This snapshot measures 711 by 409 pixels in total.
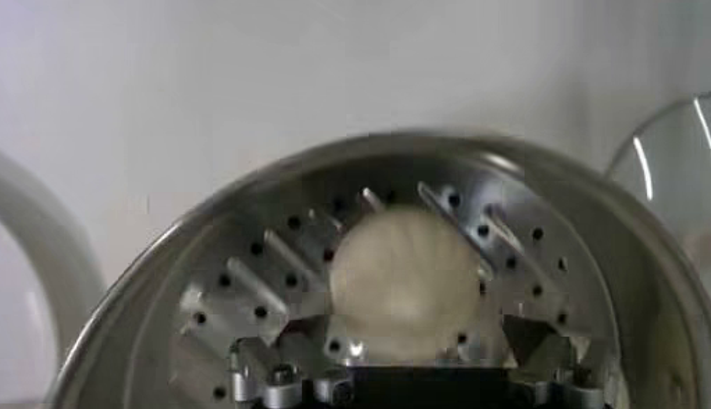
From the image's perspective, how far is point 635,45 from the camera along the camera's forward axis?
40.6 cm

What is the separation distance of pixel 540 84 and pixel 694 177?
189mm

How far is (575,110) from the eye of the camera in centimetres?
40.5

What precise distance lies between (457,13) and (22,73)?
0.336 meters

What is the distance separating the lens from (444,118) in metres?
0.393

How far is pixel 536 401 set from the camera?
0.140 meters

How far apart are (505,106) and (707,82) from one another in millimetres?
213

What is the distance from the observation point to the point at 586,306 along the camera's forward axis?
0.843ft

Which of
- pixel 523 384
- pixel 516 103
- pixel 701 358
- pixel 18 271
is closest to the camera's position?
pixel 523 384

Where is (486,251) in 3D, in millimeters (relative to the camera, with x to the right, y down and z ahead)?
(73, 26, 249)

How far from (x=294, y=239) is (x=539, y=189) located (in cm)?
13.2

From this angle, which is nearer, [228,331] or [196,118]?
[228,331]

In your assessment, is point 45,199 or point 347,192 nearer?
point 347,192

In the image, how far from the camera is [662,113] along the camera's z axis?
41.3 cm

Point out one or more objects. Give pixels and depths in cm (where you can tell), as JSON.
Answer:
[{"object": "baozi", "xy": [405, 288]}, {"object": "steamer", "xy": [391, 238], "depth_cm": 22.4}]

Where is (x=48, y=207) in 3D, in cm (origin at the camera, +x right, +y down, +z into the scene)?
(-23.1, 0.3, 36.5)

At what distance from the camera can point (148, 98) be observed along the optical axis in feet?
1.199

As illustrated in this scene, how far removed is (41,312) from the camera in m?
0.349
